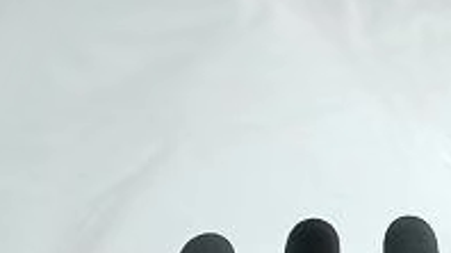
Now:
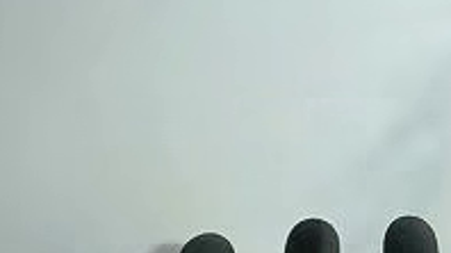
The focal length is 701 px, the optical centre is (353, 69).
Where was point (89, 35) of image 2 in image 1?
out of view
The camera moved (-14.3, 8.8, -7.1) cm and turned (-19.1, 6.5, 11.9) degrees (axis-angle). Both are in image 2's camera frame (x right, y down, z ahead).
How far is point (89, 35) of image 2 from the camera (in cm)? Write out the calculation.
In image 1: out of view, so can't triangulate
Depth by eye ≈ 25.7 cm
